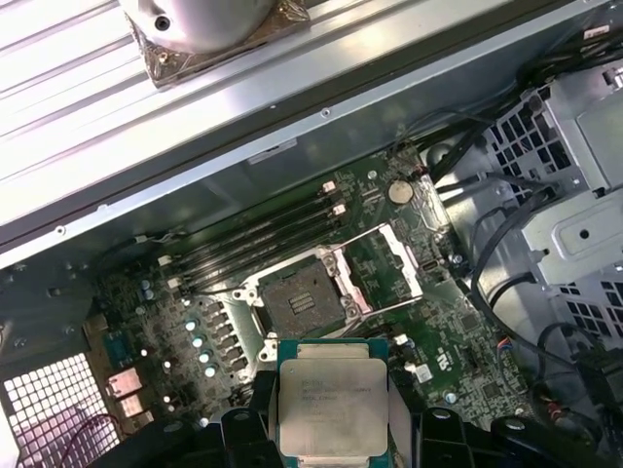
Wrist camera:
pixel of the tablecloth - Not in this picture
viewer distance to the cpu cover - 33 cm
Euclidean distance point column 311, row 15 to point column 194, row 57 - 12 cm
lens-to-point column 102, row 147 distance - 36 cm
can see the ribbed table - Yes
